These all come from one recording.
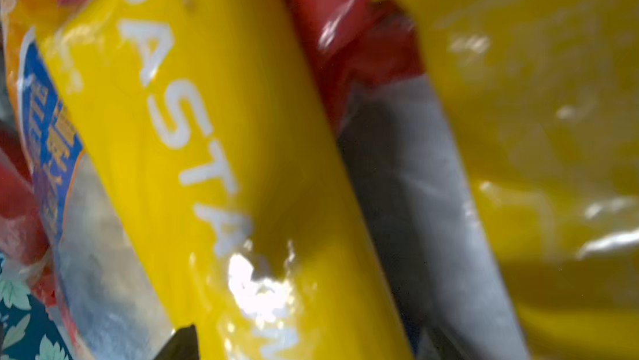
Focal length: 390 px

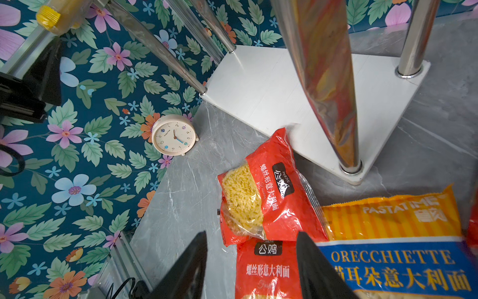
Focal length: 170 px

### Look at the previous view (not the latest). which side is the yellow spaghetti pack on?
left

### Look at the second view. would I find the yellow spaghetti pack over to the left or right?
right

